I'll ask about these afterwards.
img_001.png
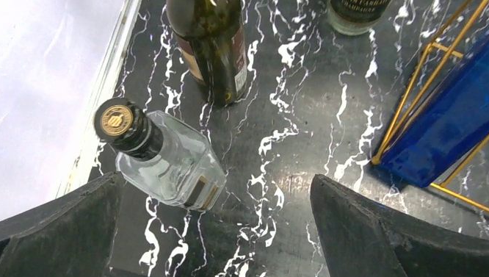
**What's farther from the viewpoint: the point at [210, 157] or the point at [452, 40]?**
The point at [452, 40].

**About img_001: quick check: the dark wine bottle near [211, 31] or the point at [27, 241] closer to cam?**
The point at [27, 241] is nearer.

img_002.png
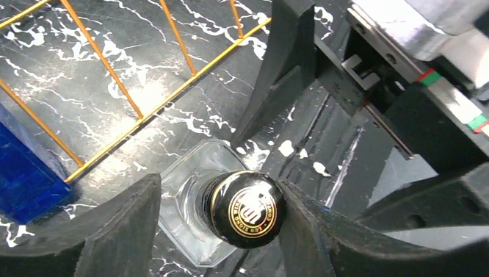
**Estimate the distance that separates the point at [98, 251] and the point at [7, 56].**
Just about 38.7 centimetres.

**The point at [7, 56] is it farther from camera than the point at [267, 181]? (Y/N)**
Y

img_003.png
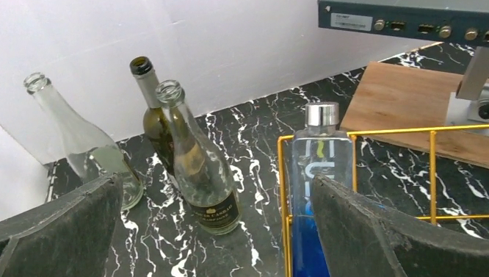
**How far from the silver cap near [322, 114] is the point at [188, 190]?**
About 21.3 centimetres.

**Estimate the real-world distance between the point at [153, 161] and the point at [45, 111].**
I get 27.7 centimetres.

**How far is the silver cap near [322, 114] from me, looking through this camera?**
Estimated at 33.1 centimetres.

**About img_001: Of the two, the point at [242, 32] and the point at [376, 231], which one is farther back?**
The point at [242, 32] is deeper.

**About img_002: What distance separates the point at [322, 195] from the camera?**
The camera is 43.1 centimetres from the point at [322, 195].

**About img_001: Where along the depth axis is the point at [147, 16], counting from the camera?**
Approximately 52.5 centimetres.

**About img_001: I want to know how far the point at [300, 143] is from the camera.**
Depth: 45.4 centimetres.

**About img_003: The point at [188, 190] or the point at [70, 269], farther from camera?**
The point at [188, 190] sits farther back.

